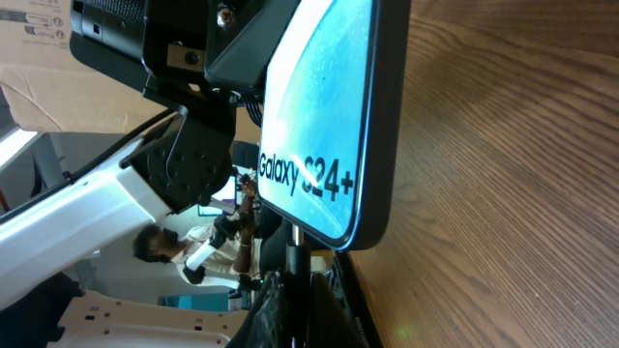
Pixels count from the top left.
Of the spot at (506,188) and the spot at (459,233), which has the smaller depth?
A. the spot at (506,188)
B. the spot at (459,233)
A
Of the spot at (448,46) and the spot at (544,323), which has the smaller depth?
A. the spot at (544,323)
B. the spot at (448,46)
A
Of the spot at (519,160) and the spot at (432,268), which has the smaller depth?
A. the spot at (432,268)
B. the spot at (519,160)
B
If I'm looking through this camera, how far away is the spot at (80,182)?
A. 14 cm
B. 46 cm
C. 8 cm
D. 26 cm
D
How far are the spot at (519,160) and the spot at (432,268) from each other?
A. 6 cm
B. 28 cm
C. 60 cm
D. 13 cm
D
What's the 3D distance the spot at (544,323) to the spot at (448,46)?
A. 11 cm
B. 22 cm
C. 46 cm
B
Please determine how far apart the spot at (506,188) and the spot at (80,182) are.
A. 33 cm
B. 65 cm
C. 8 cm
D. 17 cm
A
